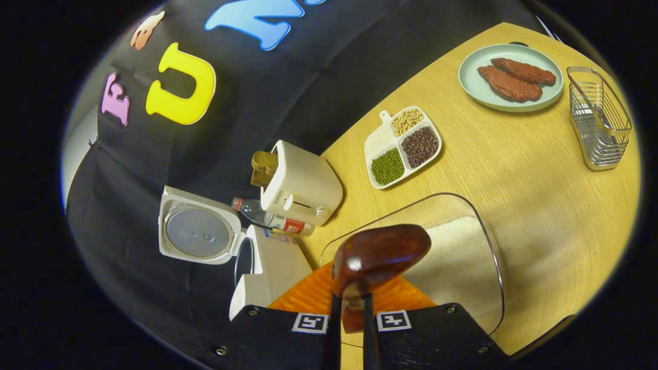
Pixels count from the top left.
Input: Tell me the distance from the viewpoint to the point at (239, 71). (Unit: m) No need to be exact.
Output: Around 0.40 metres
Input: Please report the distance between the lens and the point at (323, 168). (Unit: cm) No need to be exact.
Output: Around 45 centimetres
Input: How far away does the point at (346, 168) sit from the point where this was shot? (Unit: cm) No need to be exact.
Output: Around 47 centimetres
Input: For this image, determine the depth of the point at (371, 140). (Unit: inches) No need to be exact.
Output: Around 16 inches
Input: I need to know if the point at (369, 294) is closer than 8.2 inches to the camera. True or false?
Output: True
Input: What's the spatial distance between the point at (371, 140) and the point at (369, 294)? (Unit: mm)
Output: Around 375 millimetres
